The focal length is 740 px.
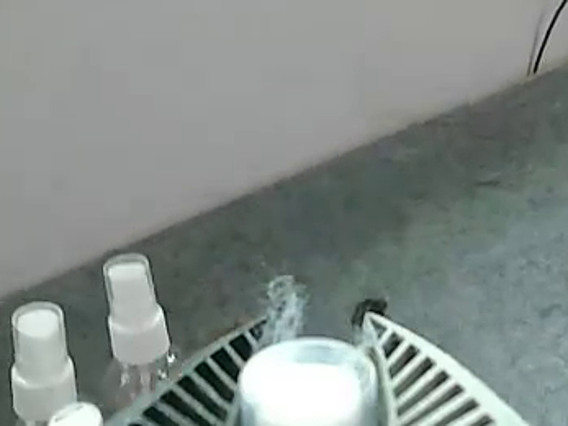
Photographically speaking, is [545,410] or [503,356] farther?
[503,356]

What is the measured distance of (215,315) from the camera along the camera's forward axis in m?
0.49

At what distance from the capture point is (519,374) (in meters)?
0.43

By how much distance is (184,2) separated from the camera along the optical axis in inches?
18.61

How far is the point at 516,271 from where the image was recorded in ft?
1.66

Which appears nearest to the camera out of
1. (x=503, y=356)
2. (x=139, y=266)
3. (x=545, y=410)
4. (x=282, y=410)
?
(x=282, y=410)

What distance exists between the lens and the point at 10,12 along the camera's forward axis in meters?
0.42

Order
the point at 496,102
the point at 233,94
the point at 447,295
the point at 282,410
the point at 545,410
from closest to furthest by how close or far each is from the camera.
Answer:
the point at 282,410, the point at 545,410, the point at 447,295, the point at 233,94, the point at 496,102

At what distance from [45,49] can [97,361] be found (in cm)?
18.9

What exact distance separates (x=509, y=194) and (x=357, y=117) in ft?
0.45

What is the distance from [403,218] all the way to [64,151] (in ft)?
0.82

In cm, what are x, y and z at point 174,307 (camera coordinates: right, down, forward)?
(-7.3, 6.3, 49.5)

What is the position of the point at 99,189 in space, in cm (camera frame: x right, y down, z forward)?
(-12.4, -1.6, 50.2)

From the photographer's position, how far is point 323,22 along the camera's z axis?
541 mm

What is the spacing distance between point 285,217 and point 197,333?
0.442 ft

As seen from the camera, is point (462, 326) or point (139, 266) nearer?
point (139, 266)

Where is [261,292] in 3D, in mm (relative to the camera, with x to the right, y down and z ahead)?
(-16, 54, 502)

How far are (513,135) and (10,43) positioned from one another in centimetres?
42.3

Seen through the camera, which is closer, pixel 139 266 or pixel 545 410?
pixel 139 266

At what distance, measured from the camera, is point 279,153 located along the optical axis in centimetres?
57.5

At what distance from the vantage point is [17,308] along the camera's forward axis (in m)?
0.51

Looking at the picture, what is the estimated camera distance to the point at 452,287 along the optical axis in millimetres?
496

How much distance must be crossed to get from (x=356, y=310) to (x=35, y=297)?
0.22 meters
